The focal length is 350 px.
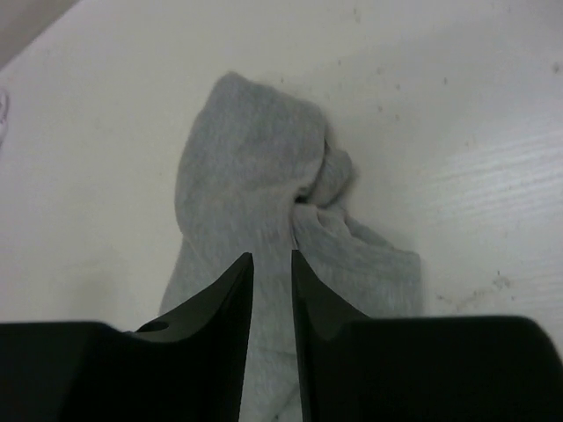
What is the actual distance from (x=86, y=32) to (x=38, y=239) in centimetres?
29.6

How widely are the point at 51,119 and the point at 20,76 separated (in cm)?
15.0

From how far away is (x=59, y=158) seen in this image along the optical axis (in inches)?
18.65

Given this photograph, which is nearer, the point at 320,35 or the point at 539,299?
the point at 539,299

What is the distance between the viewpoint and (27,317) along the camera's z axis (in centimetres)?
46.8

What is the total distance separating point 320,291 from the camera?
0.10m

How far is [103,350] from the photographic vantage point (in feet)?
0.13

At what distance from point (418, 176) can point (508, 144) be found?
5.5cm

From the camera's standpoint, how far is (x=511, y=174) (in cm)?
20.6

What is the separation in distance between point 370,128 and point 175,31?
0.861 feet

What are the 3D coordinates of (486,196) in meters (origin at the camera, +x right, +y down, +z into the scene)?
(0.125, -0.011, 0.211)

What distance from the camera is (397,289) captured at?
22.2 centimetres

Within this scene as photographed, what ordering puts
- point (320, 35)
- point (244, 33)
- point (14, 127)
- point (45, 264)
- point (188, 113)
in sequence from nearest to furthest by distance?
point (320, 35)
point (244, 33)
point (188, 113)
point (45, 264)
point (14, 127)

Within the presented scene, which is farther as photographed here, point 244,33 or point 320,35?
point 244,33

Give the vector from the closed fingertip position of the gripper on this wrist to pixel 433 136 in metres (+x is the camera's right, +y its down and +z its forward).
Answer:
(0.106, -0.071, 0.082)

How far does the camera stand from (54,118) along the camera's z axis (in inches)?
19.45

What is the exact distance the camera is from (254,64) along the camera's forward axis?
316 mm

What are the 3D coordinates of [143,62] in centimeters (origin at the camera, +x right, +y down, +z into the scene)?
(-16.3, -17.7, 40.1)

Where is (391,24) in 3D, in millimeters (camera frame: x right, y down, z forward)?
(81, -141, 254)

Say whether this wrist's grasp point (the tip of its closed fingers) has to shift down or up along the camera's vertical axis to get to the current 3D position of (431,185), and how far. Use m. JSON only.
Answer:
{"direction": "up", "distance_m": 0.038}

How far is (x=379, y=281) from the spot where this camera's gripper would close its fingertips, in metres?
0.10

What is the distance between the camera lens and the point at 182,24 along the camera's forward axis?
1.228ft

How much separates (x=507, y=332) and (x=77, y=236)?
1.585 feet

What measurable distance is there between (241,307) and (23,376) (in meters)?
0.10

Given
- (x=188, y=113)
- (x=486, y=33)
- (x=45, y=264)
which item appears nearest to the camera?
(x=486, y=33)

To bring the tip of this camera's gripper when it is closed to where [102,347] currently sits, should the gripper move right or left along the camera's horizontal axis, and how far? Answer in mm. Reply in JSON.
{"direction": "left", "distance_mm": 16}

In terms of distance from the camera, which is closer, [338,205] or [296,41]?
[338,205]
